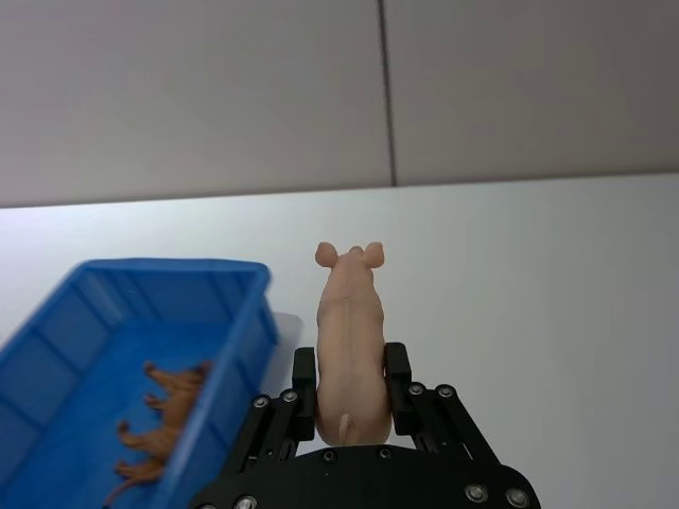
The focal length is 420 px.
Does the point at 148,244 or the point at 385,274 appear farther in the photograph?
the point at 148,244

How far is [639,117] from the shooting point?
16.80 inches

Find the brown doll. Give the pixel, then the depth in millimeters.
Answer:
(166, 419), 293 millimeters

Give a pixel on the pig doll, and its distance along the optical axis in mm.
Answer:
(350,340), 161 mm

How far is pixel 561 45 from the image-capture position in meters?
0.392

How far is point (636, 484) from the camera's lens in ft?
0.791

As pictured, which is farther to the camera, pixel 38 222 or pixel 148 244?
pixel 38 222

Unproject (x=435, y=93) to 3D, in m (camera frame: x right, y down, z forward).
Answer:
(0.103, -0.170, 0.438)

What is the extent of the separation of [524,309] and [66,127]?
0.559 metres

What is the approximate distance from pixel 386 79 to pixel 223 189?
253 millimetres

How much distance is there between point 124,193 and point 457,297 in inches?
18.34

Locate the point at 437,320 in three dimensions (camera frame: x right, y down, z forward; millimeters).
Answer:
(84, 55, 351)

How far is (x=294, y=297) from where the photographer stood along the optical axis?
39.4 cm

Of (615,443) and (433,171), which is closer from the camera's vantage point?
(615,443)

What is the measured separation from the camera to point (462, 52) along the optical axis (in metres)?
0.408

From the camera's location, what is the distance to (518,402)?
28.8cm

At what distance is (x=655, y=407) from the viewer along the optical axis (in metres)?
0.272

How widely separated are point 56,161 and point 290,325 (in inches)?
16.60

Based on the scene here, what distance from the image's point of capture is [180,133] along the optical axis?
1.650ft

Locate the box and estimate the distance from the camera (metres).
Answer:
(65, 330), 0.334 metres
